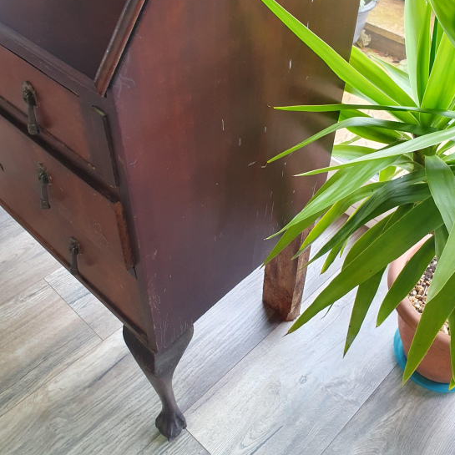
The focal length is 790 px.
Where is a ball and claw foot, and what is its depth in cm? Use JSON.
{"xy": [162, 377], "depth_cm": 148.9}
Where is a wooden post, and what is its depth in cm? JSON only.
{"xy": [286, 280], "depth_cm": 176.0}
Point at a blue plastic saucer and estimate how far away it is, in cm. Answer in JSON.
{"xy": [424, 379], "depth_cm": 173.6}
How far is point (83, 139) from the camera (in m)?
1.19
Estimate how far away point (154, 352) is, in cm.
142.1
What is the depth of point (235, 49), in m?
1.21
